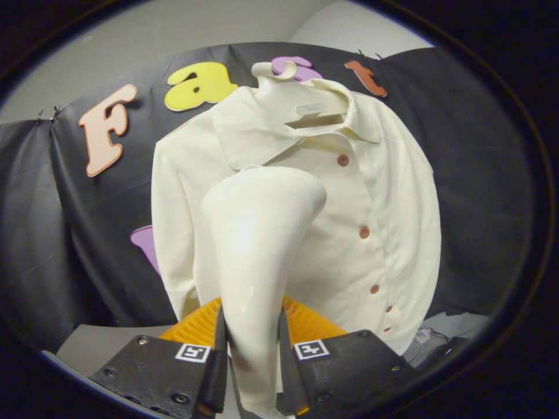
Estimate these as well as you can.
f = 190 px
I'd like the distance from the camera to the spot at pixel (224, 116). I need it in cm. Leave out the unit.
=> 18.0
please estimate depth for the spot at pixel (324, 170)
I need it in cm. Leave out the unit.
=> 19.4
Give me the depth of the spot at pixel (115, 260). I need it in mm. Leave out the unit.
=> 417
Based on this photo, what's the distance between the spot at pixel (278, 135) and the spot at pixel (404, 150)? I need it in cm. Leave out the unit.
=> 21.4
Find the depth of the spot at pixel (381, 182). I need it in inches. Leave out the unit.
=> 8.5
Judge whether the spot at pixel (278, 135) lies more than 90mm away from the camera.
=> yes
